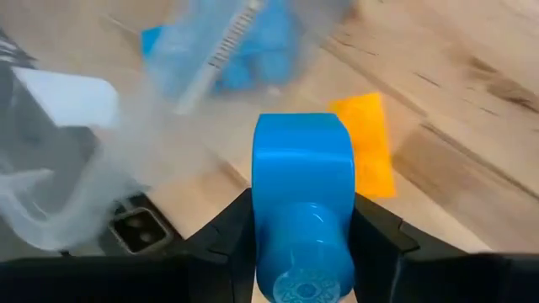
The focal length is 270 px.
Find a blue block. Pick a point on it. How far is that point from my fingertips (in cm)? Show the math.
Where the fingertips would meet: at (301, 198), depth ≈ 10.9 cm
Blue block: at (303, 194), depth ≈ 8.4 cm
Ahead = object depth − fingertip depth = 8.4 − 10.9 = -2.5 cm
Right of the fingertips ≈ -0.2 cm
Down from the fingertips ≈ -0.6 cm
Distance = √(ahead² + right² + down²) = √((-2.5)² + (-0.2)² + (-0.6)²) = 2.6 cm
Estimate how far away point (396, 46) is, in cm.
19.4
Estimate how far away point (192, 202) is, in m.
0.269
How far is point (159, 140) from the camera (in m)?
0.279
